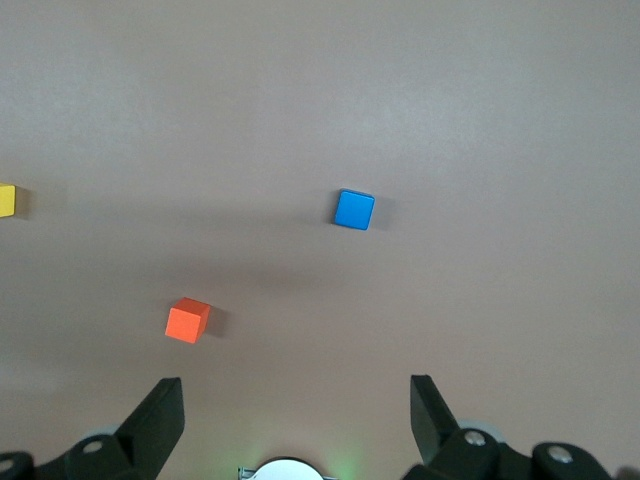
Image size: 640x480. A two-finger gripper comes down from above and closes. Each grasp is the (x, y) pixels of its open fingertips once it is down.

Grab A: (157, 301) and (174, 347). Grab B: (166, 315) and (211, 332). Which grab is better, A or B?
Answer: B

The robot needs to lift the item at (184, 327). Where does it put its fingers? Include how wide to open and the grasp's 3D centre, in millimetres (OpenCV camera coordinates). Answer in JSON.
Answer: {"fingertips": [[181, 294], [200, 340]], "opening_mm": 84, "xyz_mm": [-216, 126, 636]}

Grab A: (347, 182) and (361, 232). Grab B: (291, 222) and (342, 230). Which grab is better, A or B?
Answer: A

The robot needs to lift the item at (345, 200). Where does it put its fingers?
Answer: [[330, 203], [376, 214]]

